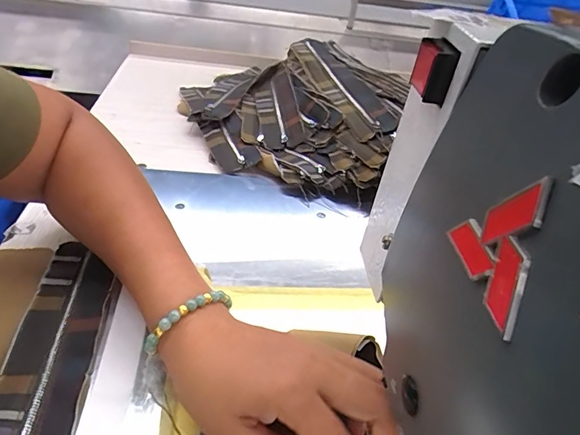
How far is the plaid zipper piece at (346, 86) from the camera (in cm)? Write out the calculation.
Endpoints: (293, 43), (387, 133)
True size: about 17.5 cm
Size in pixels = sqrt((387 - 293)^2 + (133 - 43)^2) = 130 px
Focal length: about 430 px
Distance from the camera = focal length * true size / size in pixels = 430 * 17.5 / 130 = 57.9 cm
